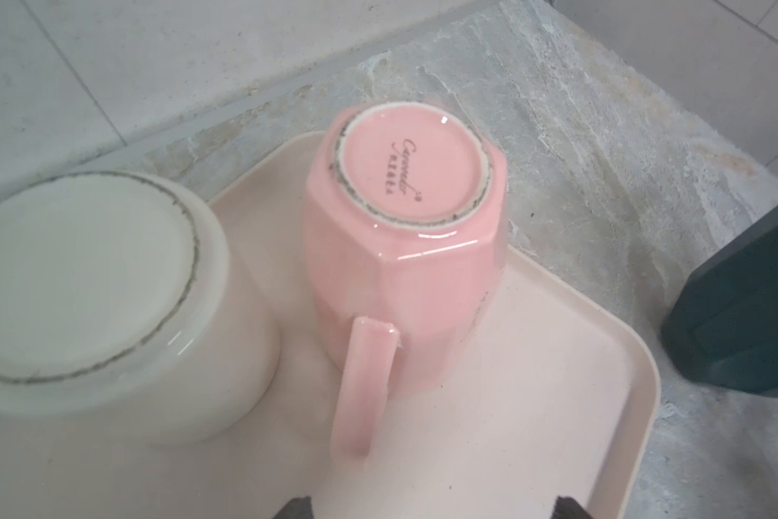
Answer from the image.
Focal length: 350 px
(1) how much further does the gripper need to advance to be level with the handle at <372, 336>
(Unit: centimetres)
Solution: 3.4 centimetres
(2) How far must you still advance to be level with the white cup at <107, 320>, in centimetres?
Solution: 2.7 centimetres
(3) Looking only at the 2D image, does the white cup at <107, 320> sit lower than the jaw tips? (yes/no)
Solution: no
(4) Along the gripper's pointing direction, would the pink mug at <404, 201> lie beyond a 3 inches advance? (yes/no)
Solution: no
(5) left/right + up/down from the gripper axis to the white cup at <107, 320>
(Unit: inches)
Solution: left by 3.7 inches, up by 1.5 inches
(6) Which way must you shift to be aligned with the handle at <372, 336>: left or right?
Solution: left
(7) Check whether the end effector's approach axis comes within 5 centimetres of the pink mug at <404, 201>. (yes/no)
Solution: no
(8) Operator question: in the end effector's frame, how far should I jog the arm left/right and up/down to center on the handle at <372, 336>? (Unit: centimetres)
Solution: left by 2.0 centimetres, up by 2.9 centimetres
